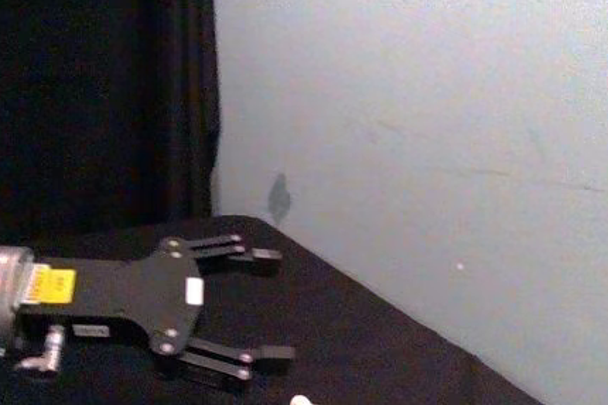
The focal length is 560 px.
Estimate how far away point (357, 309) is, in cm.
59.1
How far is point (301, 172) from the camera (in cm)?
73.0
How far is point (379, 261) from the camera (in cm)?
62.3
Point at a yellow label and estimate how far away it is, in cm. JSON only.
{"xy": [53, 286], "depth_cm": 30.3}
